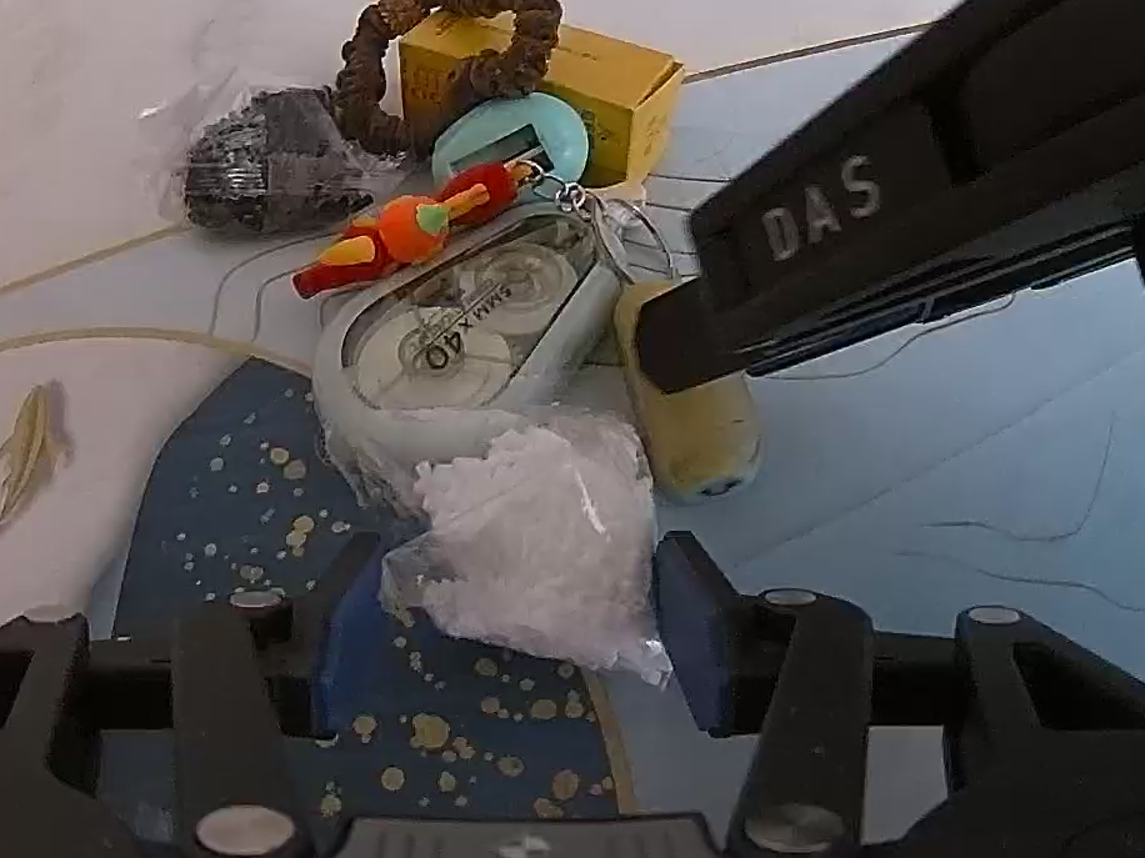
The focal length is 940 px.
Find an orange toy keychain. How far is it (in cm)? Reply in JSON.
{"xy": [389, 240], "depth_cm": 20.5}
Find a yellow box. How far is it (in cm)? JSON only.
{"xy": [618, 88], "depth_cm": 23.0}
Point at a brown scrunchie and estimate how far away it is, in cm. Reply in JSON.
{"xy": [514, 71], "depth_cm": 21.7}
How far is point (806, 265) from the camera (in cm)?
11.3
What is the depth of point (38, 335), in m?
0.22
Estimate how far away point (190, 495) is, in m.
0.19
